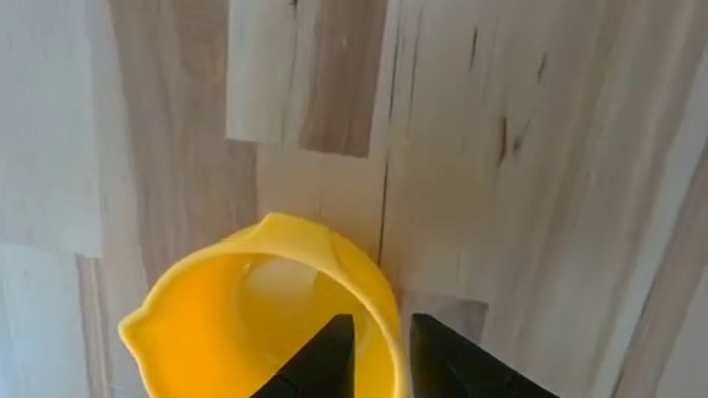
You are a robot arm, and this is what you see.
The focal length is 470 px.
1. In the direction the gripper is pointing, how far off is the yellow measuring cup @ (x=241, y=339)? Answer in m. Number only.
0.044
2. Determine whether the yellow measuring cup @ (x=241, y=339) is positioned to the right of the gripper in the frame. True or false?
false
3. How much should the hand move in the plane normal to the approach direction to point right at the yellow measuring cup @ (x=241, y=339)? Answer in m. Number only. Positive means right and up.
[-0.045, -0.026]
